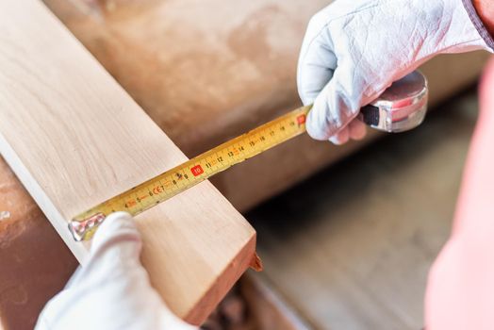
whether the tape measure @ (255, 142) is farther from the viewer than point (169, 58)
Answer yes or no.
no
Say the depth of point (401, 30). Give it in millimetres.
It's 645 millimetres away.
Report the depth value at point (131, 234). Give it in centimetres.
Estimated at 55 centimetres.
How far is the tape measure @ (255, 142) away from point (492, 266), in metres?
roughly 0.23 metres
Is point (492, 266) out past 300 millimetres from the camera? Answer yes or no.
yes
